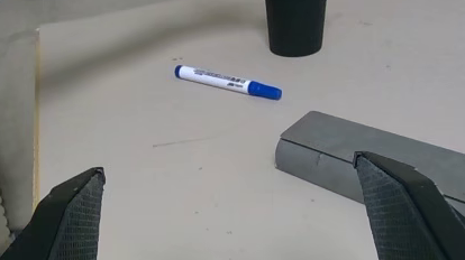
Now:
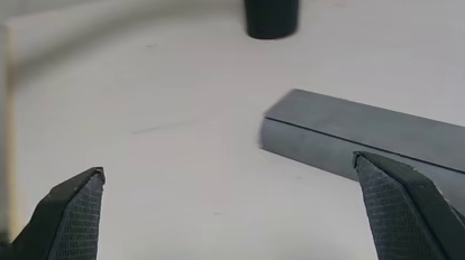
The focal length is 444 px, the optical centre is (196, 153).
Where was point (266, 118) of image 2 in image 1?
[283, 139]
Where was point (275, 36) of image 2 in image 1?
[298, 54]
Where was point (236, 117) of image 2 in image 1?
[254, 135]
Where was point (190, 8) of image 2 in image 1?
[216, 22]
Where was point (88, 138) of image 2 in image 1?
[110, 149]
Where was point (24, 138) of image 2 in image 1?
[49, 146]
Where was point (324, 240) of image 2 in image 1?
out of view
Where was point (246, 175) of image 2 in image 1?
[260, 194]
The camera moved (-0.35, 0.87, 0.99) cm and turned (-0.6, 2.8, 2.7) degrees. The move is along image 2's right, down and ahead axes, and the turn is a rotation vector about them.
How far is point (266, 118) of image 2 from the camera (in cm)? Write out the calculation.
Same point in image 1: (283, 139)
Lens distortion: small
With the camera's turn undone = (283, 139) rotated by (0.6, -2.8, -2.7) degrees = (260, 131)
Disparity in y = 131 - 118 = 13 px
Pixels from centre = 131 - 153 = -22 px
Depth = (focal length * move down - pixels from centre * move ahead) / disparity = (444 * 0.87 - (-22) * 0.99) / 13 = (386.28 - (-21.78)) / 13 = 408.06 / 13 = 31.4 cm
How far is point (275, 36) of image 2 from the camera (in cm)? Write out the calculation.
Same point in image 1: (298, 54)
Lens distortion: small
With the camera's turn undone = (298, 54) rotated by (0.6, -2.8, -2.7) degrees = (271, 46)
Disparity in y = 46 - 36 = 10 px
Pixels from centre = 46 - 153 = -107 px
Depth = (focal length * move down - pixels from centre * move ahead) / disparity = (444 * 0.87 - (-107) * 0.99) / 10 = (386.28 - (-105.93)) / 10 = 492.21 / 10 = 49.2 cm
